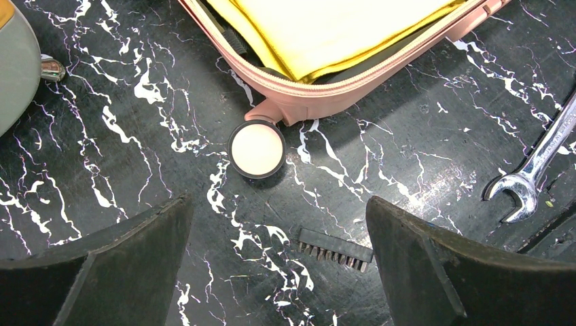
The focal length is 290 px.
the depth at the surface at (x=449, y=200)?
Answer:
30.6 cm.
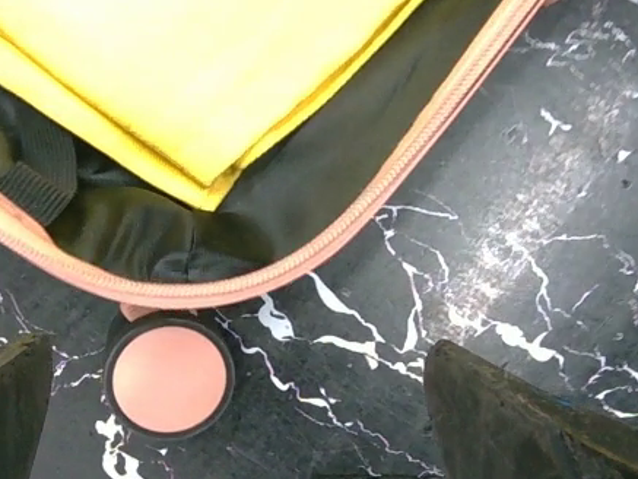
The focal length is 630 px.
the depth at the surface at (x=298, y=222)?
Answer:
21.8 cm.
